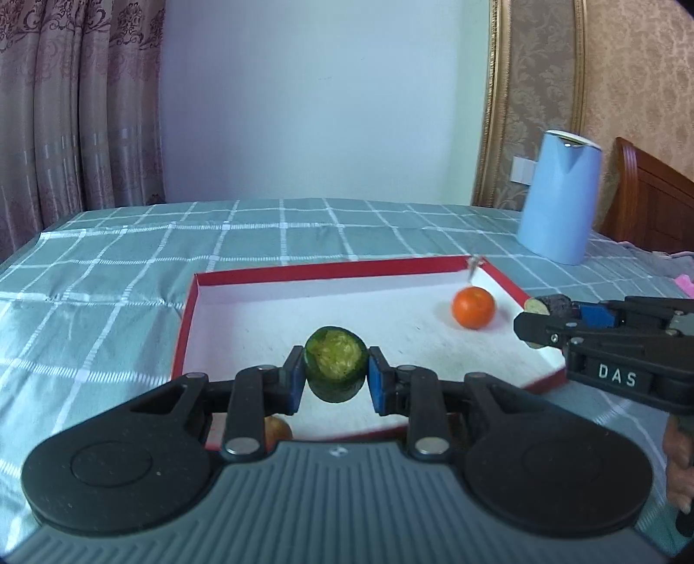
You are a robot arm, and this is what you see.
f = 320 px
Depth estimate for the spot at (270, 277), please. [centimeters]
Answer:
It's about 31.1 centimeters away.
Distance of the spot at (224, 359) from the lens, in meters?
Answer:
About 0.237 meters from the camera.
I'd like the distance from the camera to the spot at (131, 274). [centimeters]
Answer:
Roughly 33.6 centimeters.
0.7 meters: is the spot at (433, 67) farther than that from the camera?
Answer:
Yes.
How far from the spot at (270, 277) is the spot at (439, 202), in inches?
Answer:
About 38.6 inches apart.
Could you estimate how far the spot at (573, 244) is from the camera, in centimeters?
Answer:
It's roughly 47.0 centimeters from the lens.
